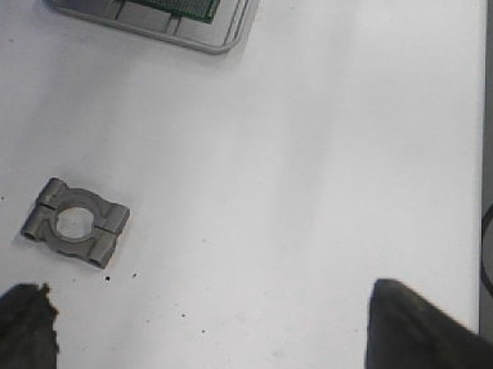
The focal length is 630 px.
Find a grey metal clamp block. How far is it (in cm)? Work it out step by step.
Position in the image: (93, 248)
Opposite edges: (36, 206), (116, 240)
Span in the image = sqrt((116 - 36)^2 + (240 - 206)^2) = 87 px
Actual span ≈ 5.2 cm
Distance = focal length * actual span / span in the image = 630 * 5.2 / 87 = 37.7 cm
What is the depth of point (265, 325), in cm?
35.6
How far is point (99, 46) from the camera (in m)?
0.452
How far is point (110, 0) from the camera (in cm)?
47.2
